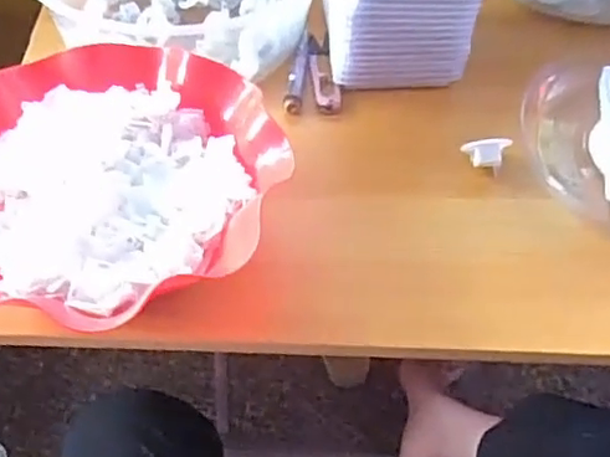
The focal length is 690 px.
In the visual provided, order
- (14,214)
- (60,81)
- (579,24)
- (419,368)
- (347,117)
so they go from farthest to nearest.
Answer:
(419,368) > (579,24) > (347,117) > (60,81) > (14,214)

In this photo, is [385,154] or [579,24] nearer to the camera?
[385,154]

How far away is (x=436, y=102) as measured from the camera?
0.547 meters

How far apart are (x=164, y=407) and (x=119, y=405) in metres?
0.036

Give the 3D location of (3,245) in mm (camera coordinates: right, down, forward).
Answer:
(-179, 10, 393)

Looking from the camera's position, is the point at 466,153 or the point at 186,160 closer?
the point at 186,160

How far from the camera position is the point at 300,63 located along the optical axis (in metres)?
0.559

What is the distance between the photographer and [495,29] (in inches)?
24.02

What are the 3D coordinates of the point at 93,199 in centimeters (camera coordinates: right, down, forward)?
(-12.9, -1.8, 41.3)

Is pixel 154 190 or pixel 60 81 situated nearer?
pixel 154 190

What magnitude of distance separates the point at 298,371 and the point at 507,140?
22.87 inches

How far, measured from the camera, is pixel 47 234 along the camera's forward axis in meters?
0.398

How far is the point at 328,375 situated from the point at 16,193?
65.0cm

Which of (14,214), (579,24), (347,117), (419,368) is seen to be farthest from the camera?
(419,368)

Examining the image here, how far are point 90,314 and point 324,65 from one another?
0.984 ft

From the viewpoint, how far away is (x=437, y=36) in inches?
20.71

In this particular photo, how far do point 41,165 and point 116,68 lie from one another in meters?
0.096

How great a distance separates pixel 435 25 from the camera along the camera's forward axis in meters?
0.520

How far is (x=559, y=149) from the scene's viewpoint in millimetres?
523

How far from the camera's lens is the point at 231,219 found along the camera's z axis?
41.2cm

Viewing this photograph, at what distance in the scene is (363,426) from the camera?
946 millimetres

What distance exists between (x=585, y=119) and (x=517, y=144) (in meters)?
0.068

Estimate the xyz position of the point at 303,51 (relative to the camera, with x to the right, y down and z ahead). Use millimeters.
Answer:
(-3, -142, 571)
